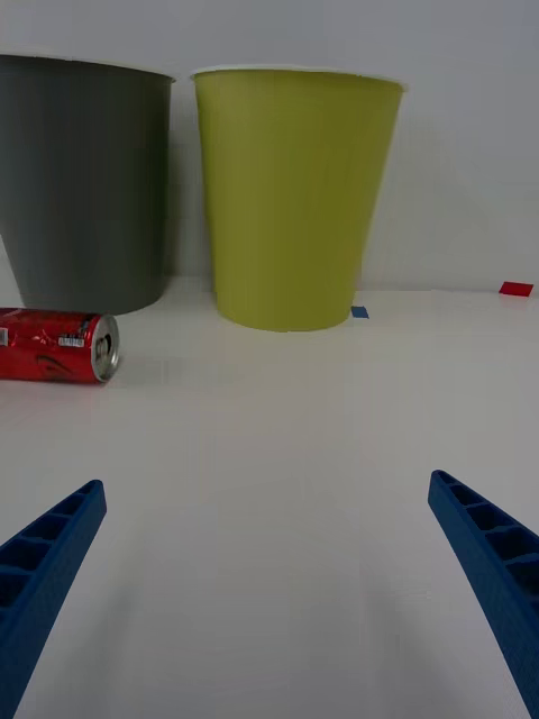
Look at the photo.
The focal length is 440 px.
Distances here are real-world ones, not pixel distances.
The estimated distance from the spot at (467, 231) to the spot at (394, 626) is 21 in.
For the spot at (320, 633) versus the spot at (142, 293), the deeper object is the spot at (142, 293).
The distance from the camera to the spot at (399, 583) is 8 in.
